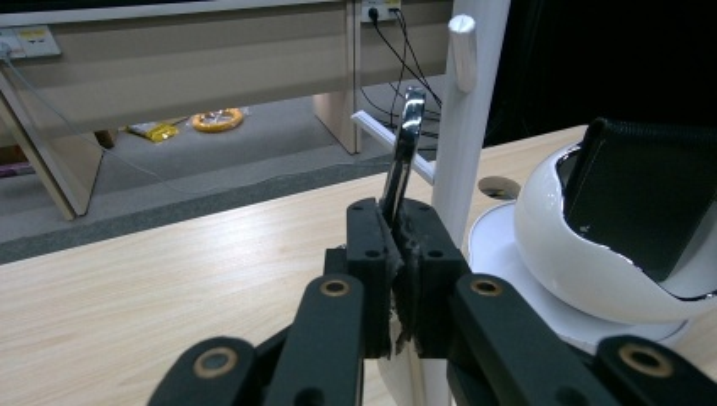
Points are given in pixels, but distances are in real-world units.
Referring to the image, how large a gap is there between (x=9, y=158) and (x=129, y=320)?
1.824 m

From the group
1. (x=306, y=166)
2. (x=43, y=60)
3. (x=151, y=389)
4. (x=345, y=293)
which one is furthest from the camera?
(x=306, y=166)

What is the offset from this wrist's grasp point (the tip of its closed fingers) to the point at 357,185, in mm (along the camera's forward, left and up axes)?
(316, 10, 29)

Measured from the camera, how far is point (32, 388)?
238 millimetres

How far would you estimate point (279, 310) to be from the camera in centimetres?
28.7

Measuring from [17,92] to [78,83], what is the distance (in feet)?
0.530

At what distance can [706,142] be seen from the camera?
8.63 inches

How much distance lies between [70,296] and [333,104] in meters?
1.677

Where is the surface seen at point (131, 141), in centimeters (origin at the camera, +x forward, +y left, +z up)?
(192.5, 120.0, 32.9)

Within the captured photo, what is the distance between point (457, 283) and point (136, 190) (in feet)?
5.829

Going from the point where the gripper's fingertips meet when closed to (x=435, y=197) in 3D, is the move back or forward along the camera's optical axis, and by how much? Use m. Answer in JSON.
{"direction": "forward", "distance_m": 0.071}

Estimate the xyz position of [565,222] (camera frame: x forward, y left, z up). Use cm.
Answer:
(24.0, -13.6, -1.2)

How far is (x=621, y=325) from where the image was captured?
0.255 m

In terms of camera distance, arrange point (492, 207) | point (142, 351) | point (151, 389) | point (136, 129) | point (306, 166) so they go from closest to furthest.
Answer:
point (151, 389), point (142, 351), point (492, 207), point (306, 166), point (136, 129)

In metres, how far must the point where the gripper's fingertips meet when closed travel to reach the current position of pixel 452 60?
0.074

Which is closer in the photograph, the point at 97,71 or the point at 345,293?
the point at 345,293

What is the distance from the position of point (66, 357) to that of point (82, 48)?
1.279 m

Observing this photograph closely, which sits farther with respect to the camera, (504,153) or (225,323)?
(504,153)

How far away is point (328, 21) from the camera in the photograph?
4.699 ft

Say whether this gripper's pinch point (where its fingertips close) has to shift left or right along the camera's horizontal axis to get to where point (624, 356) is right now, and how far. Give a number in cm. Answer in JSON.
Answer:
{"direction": "right", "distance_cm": 3.1}

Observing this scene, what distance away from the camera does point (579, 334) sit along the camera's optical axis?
0.251 m

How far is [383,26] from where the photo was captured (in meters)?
1.503

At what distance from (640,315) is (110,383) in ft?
1.109

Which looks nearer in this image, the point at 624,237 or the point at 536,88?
the point at 624,237

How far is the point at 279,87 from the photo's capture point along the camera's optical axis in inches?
58.96

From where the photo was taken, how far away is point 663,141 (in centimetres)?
21.7

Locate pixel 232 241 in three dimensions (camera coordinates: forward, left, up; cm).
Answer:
(35.3, 12.1, -3.6)
